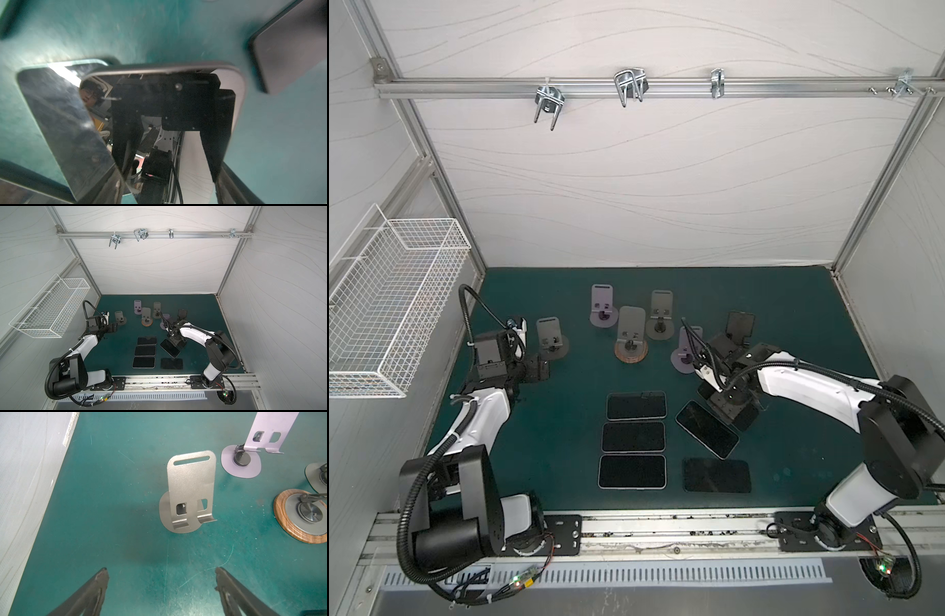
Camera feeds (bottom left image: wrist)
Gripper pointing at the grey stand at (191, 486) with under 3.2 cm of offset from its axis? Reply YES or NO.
NO
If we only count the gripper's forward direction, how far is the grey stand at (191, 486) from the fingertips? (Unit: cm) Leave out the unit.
7.6
